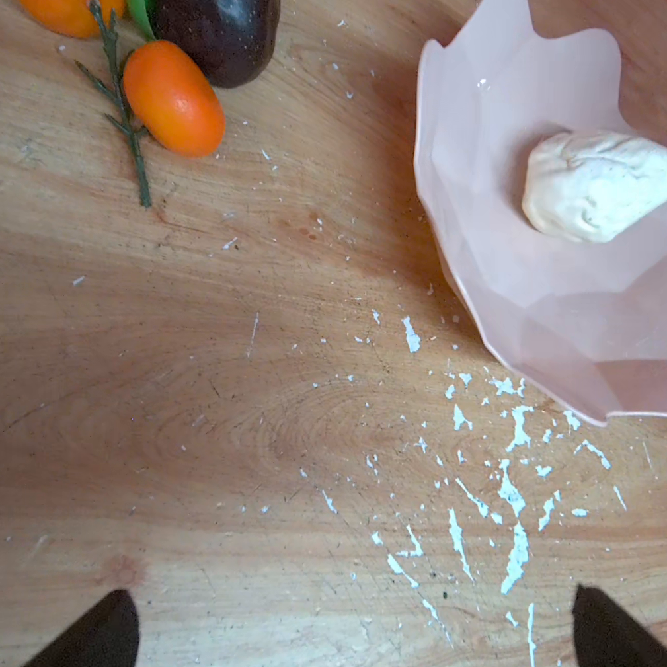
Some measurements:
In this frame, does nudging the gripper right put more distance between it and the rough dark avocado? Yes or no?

yes

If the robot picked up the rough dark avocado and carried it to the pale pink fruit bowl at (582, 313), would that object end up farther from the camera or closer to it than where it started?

farther

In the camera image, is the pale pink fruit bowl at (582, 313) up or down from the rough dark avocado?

down

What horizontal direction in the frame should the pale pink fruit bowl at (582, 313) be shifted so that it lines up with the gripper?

left

